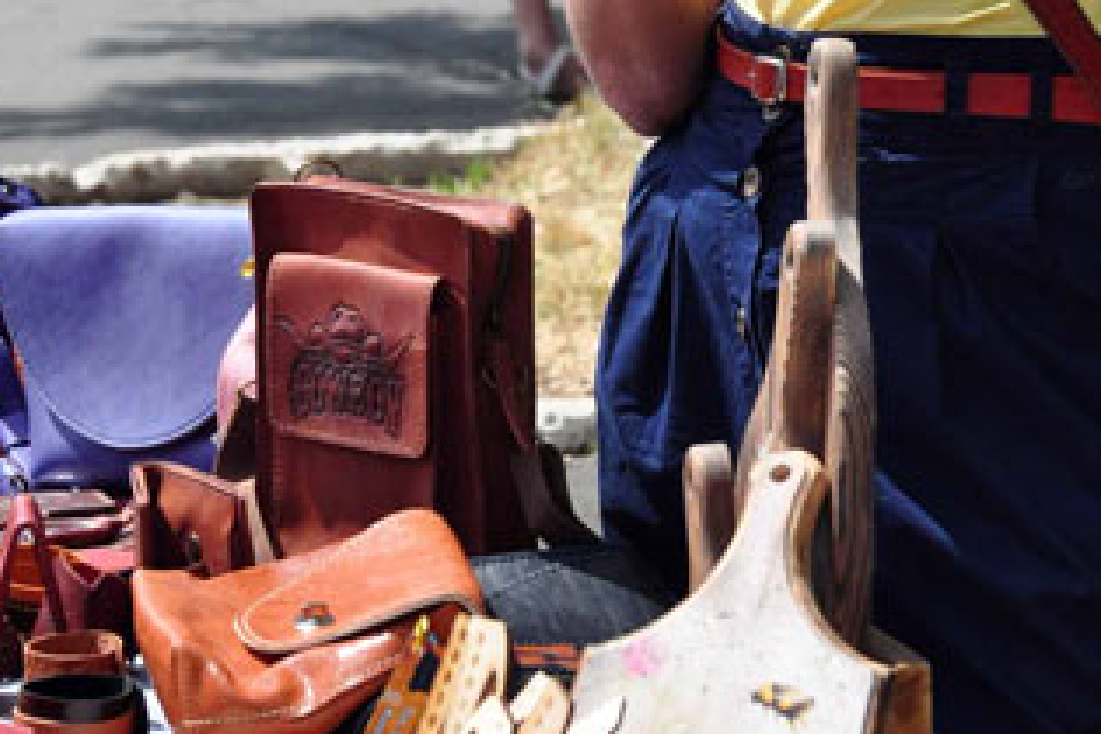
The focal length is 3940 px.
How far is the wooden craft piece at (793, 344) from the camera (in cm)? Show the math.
Opposite edges: (803, 221), (740, 501)
True size ≈ 18.1 cm
Apparent size = √((803 - 740)² + (501 - 221)²) = 287 px
Depth = focal length × true size / apparent size = 3940 × 18.1 / 287 = 248.5 cm
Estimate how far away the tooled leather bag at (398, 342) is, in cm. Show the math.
Opposite edges: (464, 197), (466, 551)
True size ≈ 31.7 cm
Apparent size = √((466 - 464)² + (551 - 197)²) = 354 px
Depth = focal length × true size / apparent size = 3940 × 31.7 / 354 = 352.8 cm
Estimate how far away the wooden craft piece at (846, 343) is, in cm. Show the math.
Opposite edges: (827, 41), (858, 645)
True size ≈ 38.1 cm
Apparent size = √((858 - 827)² + (645 - 41)²) = 605 px
Depth = focal length × true size / apparent size = 3940 × 38.1 / 605 = 248.1 cm
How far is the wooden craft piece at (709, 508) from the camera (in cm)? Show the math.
Opposite edges: (704, 444), (703, 581)
True size ≈ 8.7 cm
Apparent size = √((704 - 703)² + (581 - 444)²) = 137 px
Depth = focal length × true size / apparent size = 3940 × 8.7 / 137 = 250.2 cm
